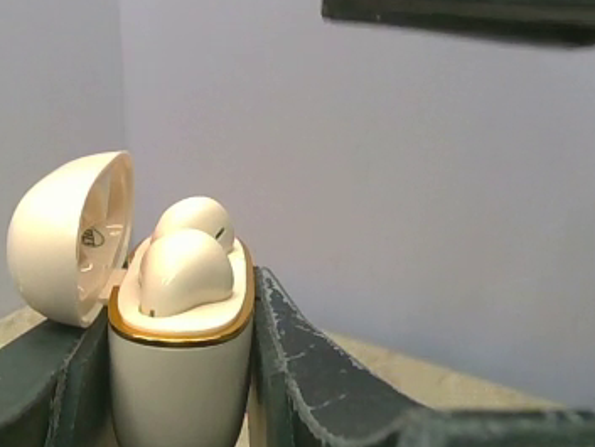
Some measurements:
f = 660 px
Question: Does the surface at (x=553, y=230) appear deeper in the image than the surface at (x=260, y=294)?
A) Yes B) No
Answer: A

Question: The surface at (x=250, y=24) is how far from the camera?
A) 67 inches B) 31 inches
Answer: B

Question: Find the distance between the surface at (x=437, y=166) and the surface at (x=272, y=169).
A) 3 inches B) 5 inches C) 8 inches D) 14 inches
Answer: C

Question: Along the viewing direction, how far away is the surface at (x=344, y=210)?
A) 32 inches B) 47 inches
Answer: A

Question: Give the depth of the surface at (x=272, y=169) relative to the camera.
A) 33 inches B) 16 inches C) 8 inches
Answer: A

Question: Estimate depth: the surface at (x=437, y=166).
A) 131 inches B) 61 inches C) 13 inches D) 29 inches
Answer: D

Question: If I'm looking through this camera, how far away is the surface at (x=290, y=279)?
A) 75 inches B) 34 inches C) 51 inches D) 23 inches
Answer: B

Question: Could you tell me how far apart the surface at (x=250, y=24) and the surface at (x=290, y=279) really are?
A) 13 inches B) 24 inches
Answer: A

